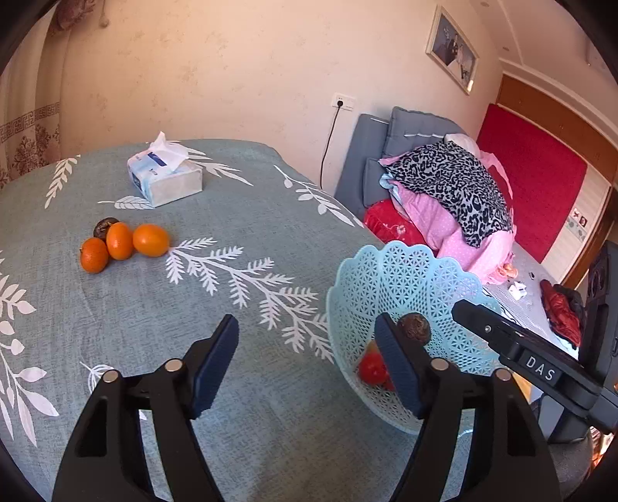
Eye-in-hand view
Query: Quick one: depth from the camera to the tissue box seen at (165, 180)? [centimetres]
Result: About 28.3 cm.
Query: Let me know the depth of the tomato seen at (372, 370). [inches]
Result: It's about 6.6 in away.
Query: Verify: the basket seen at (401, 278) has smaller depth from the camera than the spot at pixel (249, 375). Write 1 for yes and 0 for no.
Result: 0
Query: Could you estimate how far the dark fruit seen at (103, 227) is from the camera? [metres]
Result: About 0.206 m.
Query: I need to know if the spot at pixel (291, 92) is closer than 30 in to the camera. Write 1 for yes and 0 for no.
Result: 0
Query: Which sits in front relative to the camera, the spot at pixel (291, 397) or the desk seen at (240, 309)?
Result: Going with the spot at pixel (291, 397).
